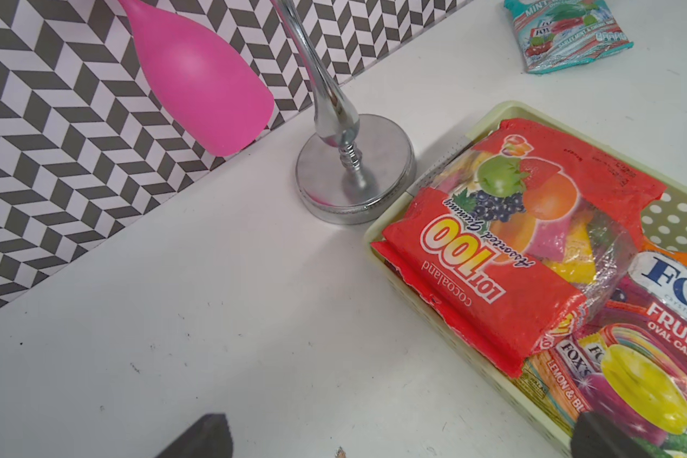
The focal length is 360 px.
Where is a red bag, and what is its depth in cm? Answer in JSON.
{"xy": [512, 244], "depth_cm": 25.4}
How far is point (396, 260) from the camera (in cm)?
28.2
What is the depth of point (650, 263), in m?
0.261
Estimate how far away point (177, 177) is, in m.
0.481
